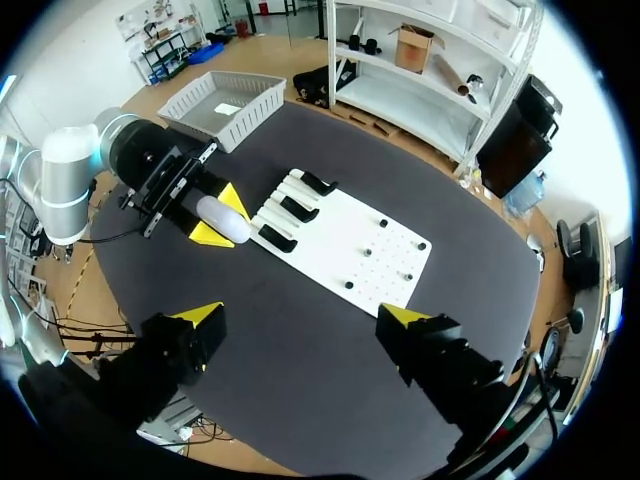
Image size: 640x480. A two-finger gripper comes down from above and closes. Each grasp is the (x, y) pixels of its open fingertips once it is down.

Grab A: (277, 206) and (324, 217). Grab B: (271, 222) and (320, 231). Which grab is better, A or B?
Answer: A

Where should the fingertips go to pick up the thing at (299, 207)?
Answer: [[292, 223], [306, 204]]

